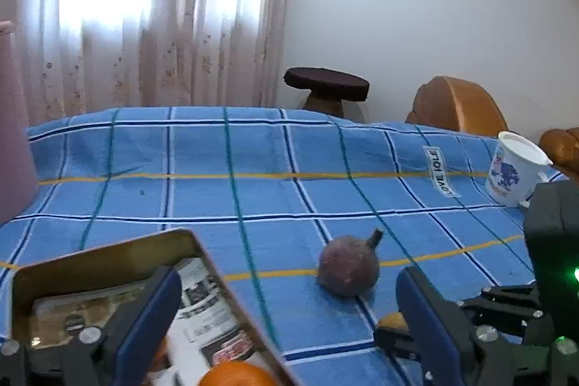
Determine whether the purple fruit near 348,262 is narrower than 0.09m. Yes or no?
Yes

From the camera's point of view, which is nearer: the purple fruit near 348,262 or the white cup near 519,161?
The purple fruit

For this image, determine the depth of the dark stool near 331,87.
198.6cm

